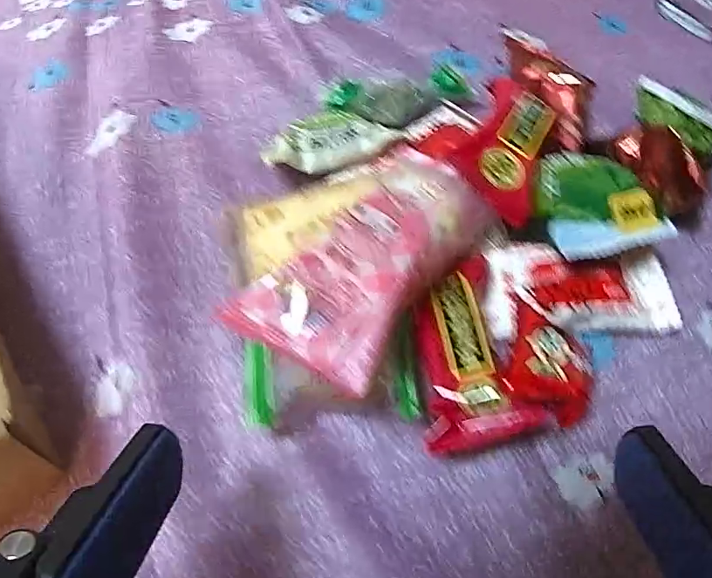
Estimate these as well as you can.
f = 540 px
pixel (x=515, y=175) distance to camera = 0.17 metres
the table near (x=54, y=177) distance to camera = 0.21 metres
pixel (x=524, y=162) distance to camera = 0.17 metres
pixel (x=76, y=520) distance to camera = 0.08 metres
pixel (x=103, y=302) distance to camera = 0.17 metres
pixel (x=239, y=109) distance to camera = 0.23 metres
